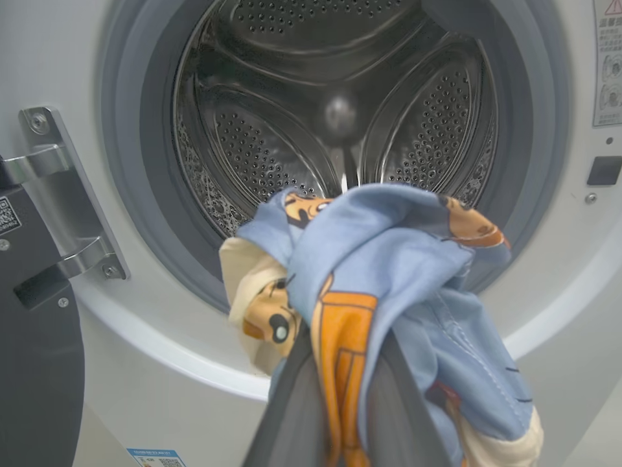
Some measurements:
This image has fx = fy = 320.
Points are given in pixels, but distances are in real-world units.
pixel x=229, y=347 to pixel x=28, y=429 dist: 6 inches
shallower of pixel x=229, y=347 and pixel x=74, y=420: pixel x=74, y=420
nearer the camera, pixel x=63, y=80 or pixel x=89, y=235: pixel x=63, y=80
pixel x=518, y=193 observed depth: 9 inches
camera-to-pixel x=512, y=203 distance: 10 inches
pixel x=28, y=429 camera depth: 9 inches
